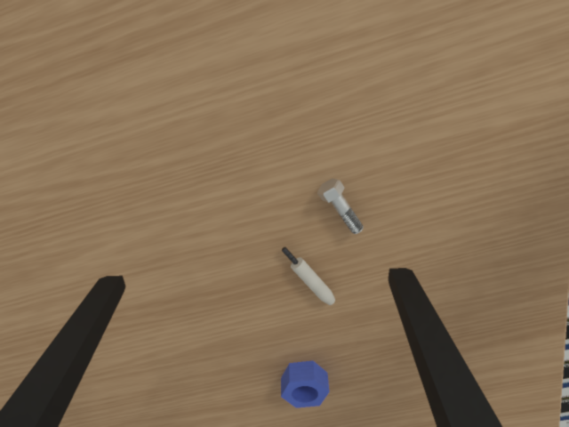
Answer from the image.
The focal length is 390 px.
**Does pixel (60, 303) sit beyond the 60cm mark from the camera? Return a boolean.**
False

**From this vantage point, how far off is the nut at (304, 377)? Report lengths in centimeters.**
Roughly 29.0cm

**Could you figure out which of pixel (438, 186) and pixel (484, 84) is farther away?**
Pixel (438, 186)

